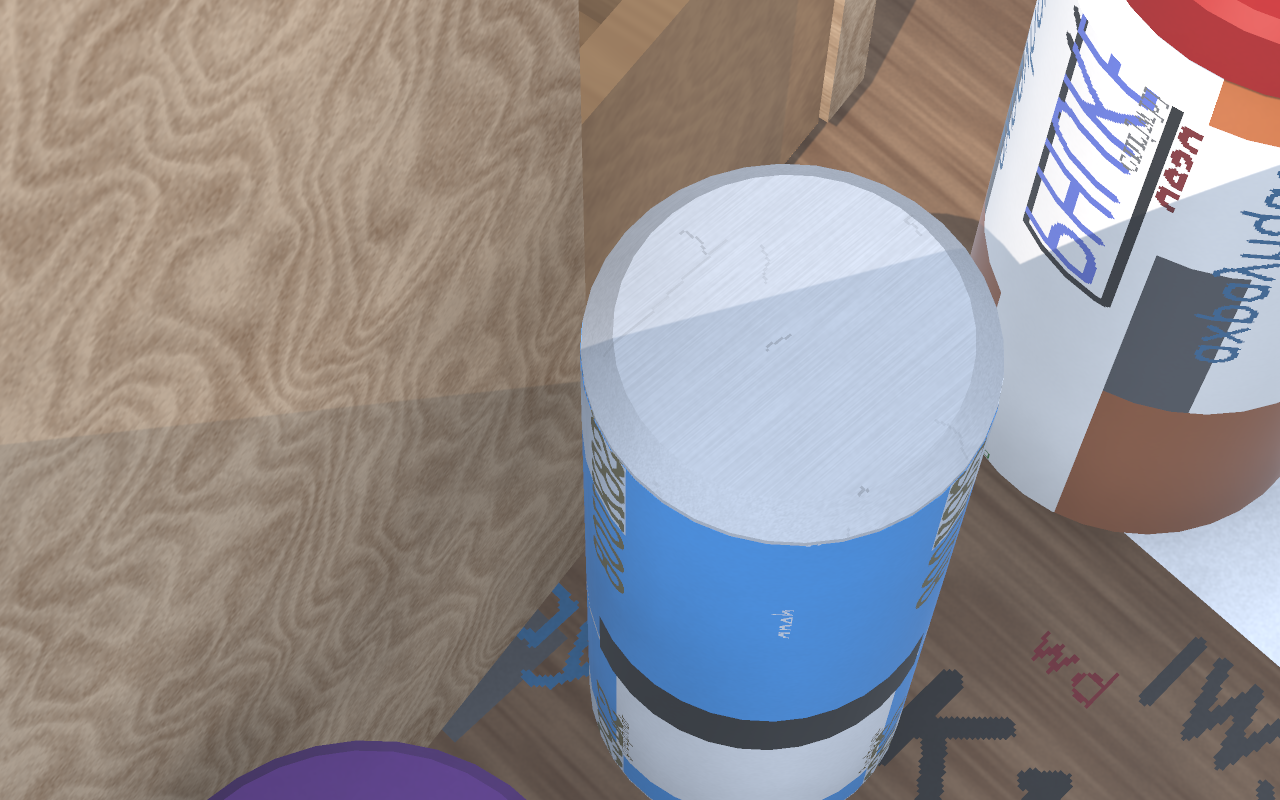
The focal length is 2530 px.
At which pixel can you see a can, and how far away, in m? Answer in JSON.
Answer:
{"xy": [775, 475], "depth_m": 0.305}

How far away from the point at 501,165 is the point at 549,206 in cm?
2.4

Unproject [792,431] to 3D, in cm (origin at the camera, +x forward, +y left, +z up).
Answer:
(30.7, -1.8, -0.4)

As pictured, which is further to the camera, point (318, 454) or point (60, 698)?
point (318, 454)

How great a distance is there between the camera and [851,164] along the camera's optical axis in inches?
18.86

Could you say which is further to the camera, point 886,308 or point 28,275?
point 886,308

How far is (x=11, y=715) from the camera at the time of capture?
0.272 metres

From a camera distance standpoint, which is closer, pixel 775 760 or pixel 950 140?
pixel 775 760

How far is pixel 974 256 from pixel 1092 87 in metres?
0.084

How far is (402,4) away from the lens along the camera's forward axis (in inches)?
10.06

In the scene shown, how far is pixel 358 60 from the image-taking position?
0.254 meters

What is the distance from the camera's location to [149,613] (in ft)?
0.950

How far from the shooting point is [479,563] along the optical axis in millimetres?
393

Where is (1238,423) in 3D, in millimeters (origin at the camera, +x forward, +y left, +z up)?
(401, -95, -4)

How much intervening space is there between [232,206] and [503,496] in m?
0.141

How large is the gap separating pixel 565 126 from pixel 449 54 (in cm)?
4.5

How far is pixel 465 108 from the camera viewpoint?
285 mm

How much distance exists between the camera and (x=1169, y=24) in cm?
32.1
